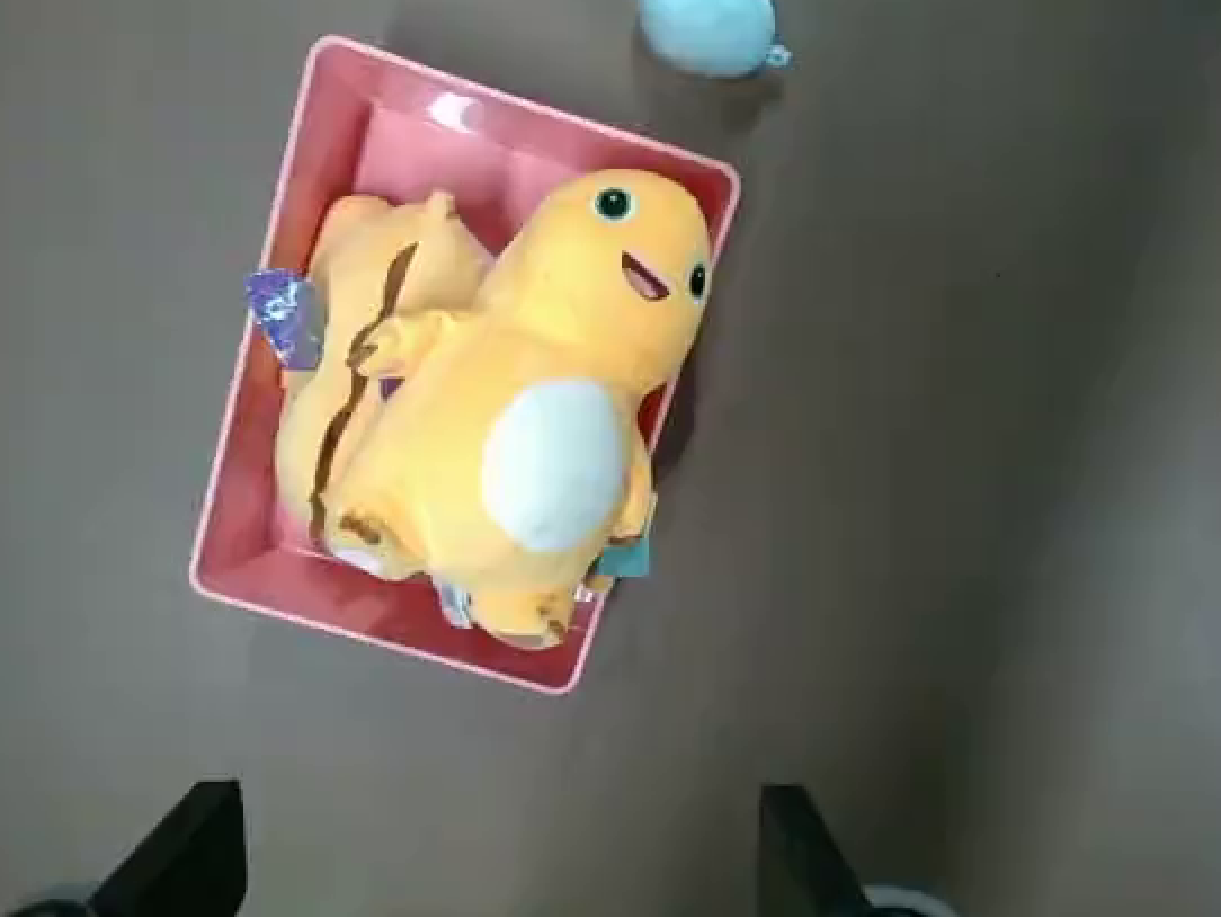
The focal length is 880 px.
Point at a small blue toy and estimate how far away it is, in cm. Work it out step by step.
Position in the image: (706, 14)
Endpoints: (638, 20), (776, 20)
Size in the image = 776 - 638 = 138 px
Real size ≈ 8.0 cm
Depth = focal length * real size / size in the image = 880 * 8.0 / 138 = 51.0 cm
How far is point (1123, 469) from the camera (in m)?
0.613
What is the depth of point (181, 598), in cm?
61.8
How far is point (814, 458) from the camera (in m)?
0.607
